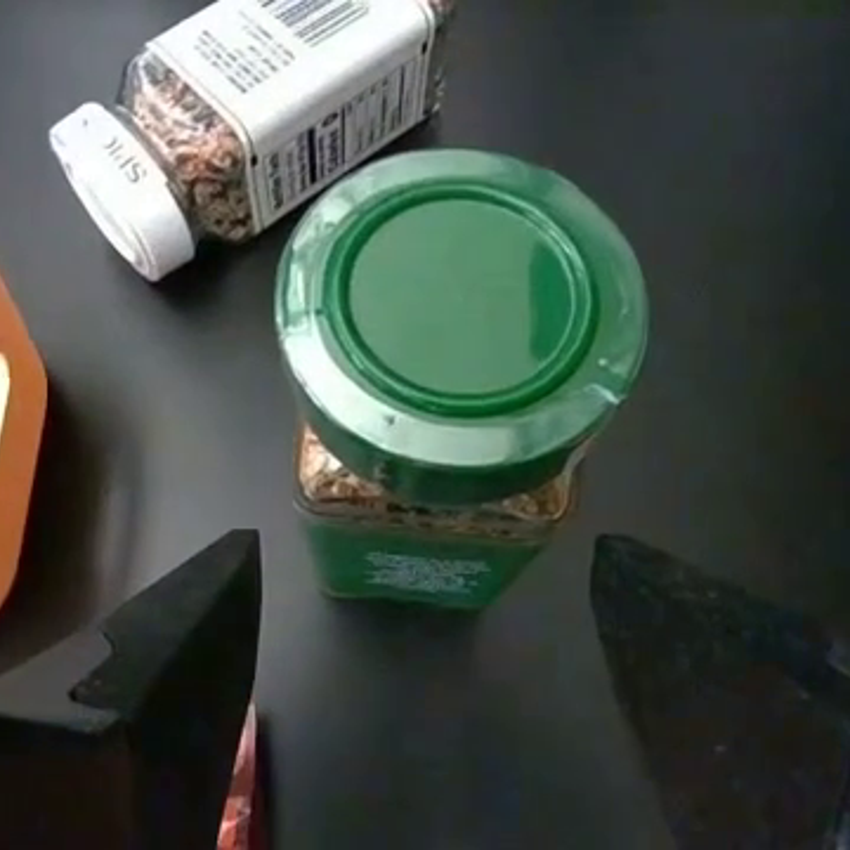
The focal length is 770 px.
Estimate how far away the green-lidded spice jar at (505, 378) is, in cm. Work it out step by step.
True size: about 3.9 cm
Edges: (293, 378), (633, 378)
Size in the image = 633 - 293 = 340 px
Depth = focal length * true size / size in the image = 770 * 3.9 / 340 = 8.8 cm
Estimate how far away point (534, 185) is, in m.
0.097
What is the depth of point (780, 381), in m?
0.205
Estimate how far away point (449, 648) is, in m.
0.181
